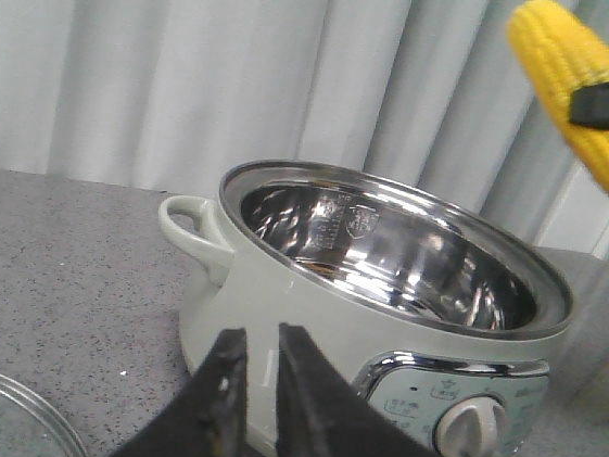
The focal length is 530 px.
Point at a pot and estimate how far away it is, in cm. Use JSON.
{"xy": [468, 317], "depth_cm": 41.2}
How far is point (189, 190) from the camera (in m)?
0.68
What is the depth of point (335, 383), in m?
0.09
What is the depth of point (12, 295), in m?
0.41
